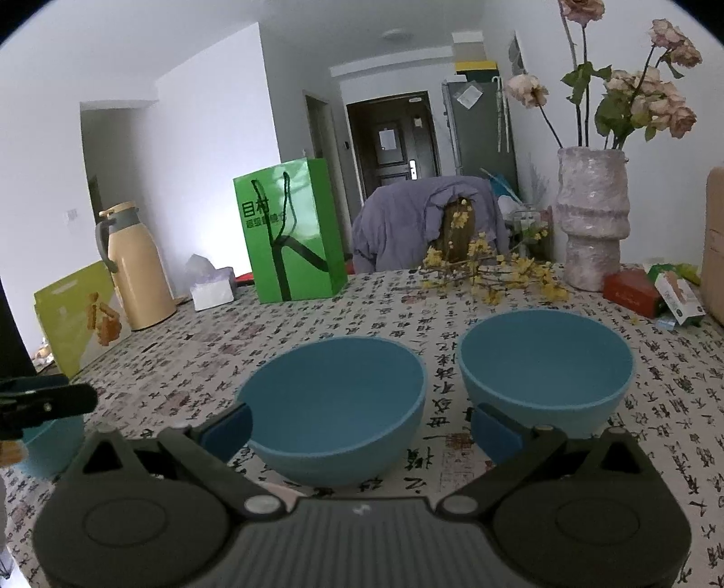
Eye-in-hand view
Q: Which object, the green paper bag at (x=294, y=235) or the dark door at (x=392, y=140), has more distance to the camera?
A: The dark door
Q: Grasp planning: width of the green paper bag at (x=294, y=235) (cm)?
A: About 19.9 cm
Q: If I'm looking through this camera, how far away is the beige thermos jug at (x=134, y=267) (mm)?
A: About 669 mm
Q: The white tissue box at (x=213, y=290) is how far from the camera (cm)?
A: About 74.2 cm
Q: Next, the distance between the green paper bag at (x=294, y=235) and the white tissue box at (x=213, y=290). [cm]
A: About 26.5 cm
